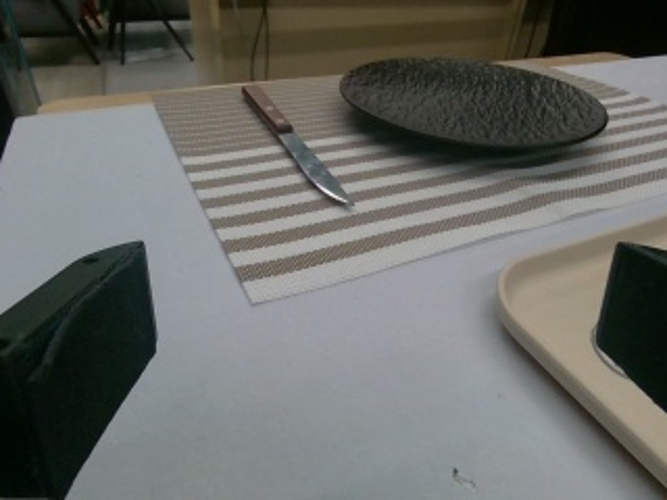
Looking at the spot at pixel (209, 57) and the spot at pixel (382, 184), the one further back is the spot at pixel (209, 57).
Along the camera's viewing axis, the spot at pixel (553, 98) is 38.6 cm out.
Measured from the camera, the spot at pixel (636, 184) is 30.4 cm away.
The spot at pixel (167, 119) lies at roughly 34.7 cm from the camera.
The spot at pixel (299, 138) sits 32.0 cm from the camera.
From the lens, the spot at pixel (609, 146) is about 35.2 cm away.
A straight line from the spot at pixel (167, 119) to the spot at pixel (209, 57) would be 137.8 cm long.
